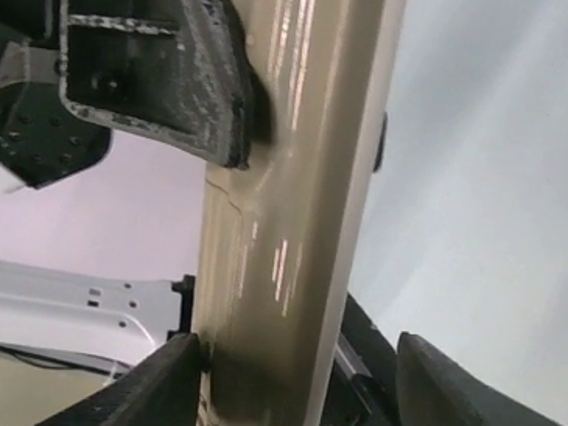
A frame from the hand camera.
- Determine whether the spot at (157,216) or the spot at (378,22) is closer to the camera.
- The closer one is the spot at (378,22).
- Determine whether the spot at (143,277) or the spot at (284,45) is closer to the camera.
- The closer one is the spot at (284,45).
- Determine whether the spot at (472,92) or the spot at (560,355) is closer to the camera.
- The closer one is the spot at (560,355).
- Report the depth value at the spot at (503,0).
- Depth: 54 centimetres.
